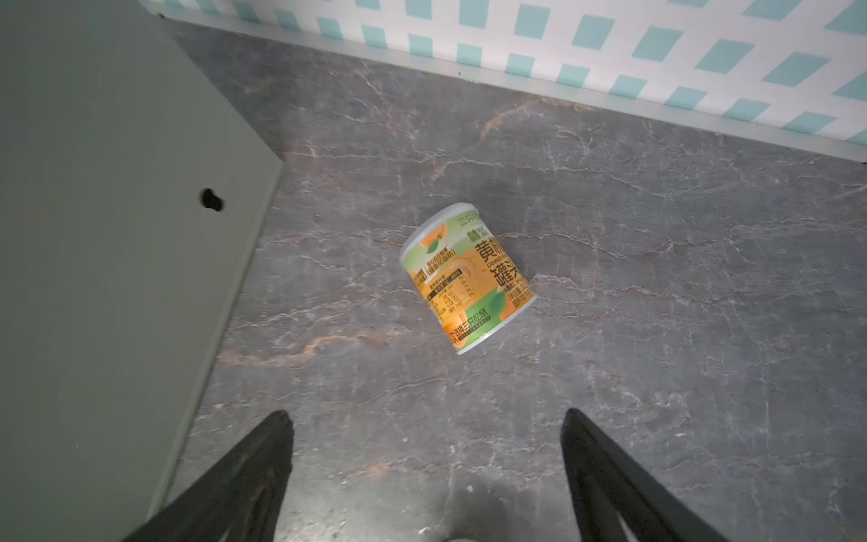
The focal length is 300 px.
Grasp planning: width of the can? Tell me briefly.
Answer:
That'd be about 2.6 inches.
